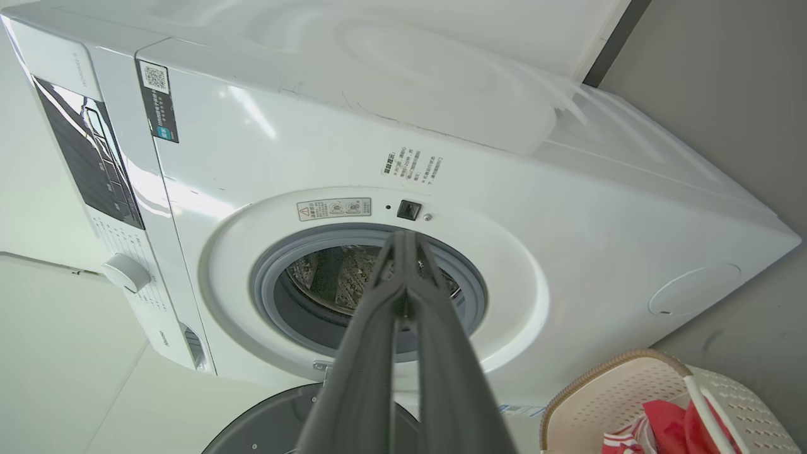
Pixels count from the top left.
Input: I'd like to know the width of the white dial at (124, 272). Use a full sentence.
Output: The white dial at (124, 272) has a width of 0.053 metres.
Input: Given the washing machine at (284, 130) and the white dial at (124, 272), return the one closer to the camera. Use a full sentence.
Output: Between the washing machine at (284, 130) and the white dial at (124, 272), the one closer to the camera is the washing machine.
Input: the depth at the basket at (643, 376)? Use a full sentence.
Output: The basket at (643, 376) sits 0.418 metres from the camera.
